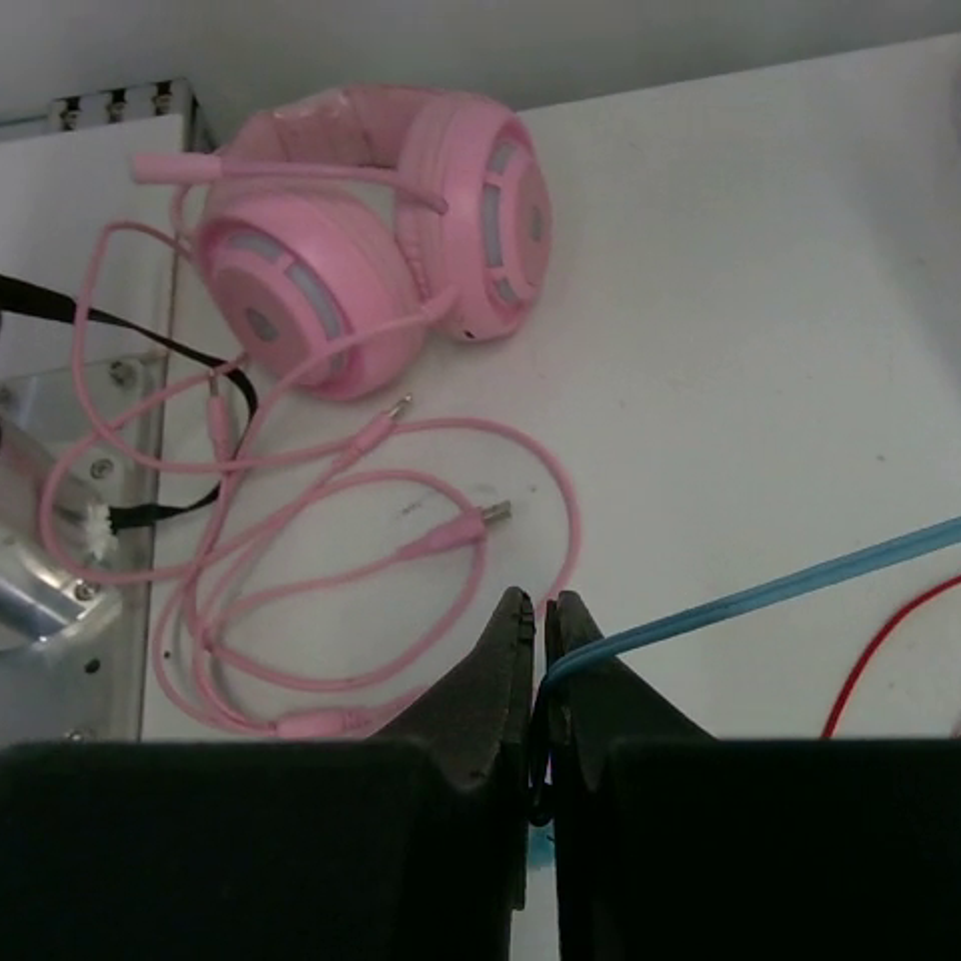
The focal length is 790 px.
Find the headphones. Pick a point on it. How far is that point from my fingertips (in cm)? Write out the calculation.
Where the fingertips would meet: at (539, 609), depth ≈ 14.9 cm
Headphones: at (311, 279), depth ≈ 30.5 cm
Ahead = object depth - fingertip depth = 30.5 - 14.9 = 15.6 cm
Right of the fingertips ≈ -9.1 cm
Down from the fingertips ≈ -10.4 cm
Distance = √(ahead² + right² + down²) = √(15.6² + (-9.1)² + (-10.4)²) = 20.8 cm
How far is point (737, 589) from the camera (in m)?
0.318
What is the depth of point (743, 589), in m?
0.318
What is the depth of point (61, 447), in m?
0.356
